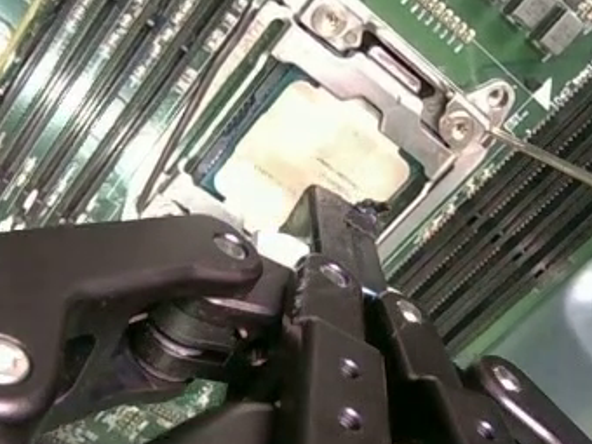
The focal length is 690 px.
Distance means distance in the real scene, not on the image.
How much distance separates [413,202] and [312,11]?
0.199 feet

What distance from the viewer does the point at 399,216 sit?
20.2 centimetres

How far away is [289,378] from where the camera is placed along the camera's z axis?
88 mm

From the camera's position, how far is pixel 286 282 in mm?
123

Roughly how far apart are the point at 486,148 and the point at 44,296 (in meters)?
0.147

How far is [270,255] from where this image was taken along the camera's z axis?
0.436ft

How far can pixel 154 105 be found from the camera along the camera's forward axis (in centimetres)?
18.4

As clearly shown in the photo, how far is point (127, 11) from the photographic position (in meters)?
0.172

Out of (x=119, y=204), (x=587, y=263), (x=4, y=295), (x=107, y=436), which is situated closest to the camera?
(x=4, y=295)

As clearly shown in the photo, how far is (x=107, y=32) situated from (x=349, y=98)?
6.3 centimetres

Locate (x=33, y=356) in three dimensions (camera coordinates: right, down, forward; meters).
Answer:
(-0.027, 0.014, 0.070)

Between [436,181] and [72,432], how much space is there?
15.2cm

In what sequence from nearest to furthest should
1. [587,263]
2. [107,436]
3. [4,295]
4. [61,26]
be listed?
[4,295] < [61,26] < [587,263] < [107,436]

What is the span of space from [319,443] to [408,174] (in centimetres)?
12.7

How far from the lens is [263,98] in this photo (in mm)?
182

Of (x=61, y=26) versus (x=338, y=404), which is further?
(x=61, y=26)

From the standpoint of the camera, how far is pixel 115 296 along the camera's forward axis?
8.9cm

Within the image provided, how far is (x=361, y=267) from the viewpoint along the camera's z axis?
13.8 cm

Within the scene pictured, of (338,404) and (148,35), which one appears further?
(148,35)

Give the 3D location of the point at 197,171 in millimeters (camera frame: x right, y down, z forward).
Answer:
(-27, -14, 190)

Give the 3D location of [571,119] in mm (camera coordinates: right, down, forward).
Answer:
(76, -28, 194)

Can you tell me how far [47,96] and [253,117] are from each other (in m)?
0.054
